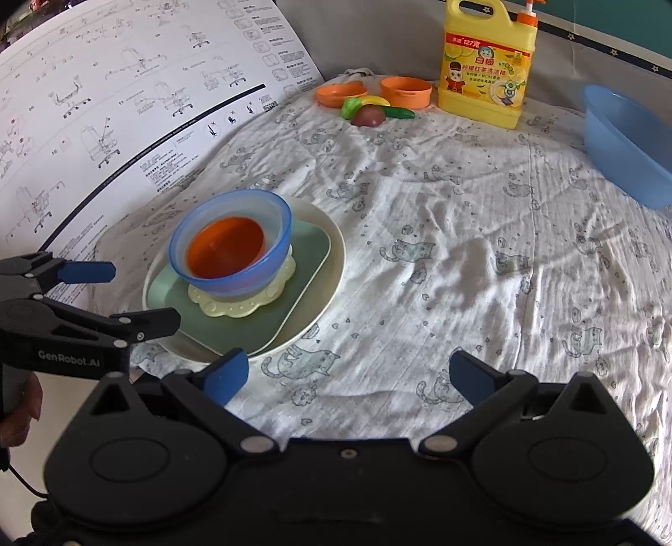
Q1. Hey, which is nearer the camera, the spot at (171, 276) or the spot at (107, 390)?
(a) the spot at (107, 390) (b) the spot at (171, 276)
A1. (a) the spot at (107, 390)

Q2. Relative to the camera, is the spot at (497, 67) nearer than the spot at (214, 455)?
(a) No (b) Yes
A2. (a) No

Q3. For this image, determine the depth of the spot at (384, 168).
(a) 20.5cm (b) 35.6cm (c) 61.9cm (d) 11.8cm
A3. (b) 35.6cm

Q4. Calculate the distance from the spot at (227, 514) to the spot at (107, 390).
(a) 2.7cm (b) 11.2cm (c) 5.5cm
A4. (c) 5.5cm

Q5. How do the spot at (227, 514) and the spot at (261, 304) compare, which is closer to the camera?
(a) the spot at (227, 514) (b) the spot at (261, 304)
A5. (a) the spot at (227, 514)

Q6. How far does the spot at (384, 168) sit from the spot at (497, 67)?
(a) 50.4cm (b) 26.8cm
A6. (b) 26.8cm

